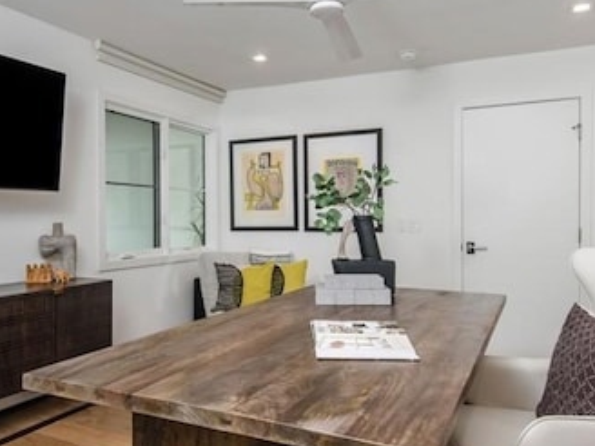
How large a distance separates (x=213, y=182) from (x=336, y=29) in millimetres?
2905

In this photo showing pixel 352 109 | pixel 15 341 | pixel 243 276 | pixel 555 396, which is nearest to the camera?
pixel 555 396

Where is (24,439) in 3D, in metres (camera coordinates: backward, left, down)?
(-2.69, 1.40, 1.10)

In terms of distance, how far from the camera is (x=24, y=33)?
312cm

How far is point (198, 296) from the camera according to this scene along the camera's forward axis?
4513mm

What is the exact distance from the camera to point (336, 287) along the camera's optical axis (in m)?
2.28

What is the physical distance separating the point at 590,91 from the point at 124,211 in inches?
137

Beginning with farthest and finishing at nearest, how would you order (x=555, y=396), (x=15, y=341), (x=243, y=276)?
(x=243, y=276), (x=15, y=341), (x=555, y=396)

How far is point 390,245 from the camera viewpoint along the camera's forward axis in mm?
4473

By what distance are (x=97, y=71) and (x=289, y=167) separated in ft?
6.03

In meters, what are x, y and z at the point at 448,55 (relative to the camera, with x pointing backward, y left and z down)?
(-4.05, -1.11, -1.24)

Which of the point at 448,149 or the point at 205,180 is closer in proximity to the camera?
the point at 448,149

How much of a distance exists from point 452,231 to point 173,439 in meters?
3.40

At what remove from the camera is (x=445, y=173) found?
4294mm

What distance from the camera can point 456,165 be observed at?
4239 mm

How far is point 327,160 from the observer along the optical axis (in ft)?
15.3

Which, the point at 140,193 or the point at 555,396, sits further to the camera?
the point at 140,193

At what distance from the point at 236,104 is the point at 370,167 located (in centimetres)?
145

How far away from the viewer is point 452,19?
3.30m

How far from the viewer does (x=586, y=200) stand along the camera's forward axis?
12.8ft

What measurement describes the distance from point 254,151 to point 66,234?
206cm

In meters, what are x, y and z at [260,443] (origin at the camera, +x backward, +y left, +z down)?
(-1.48, 0.11, 0.60)
